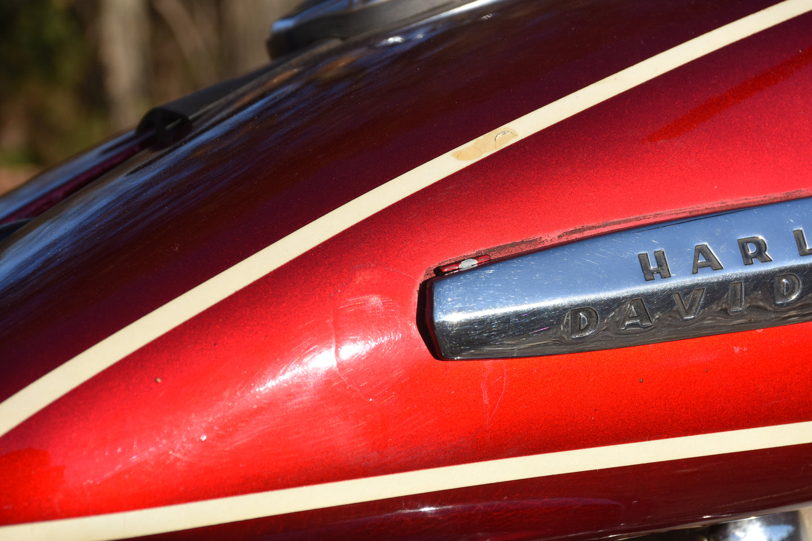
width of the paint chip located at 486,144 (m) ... 0.006
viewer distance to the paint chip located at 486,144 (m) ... 0.348
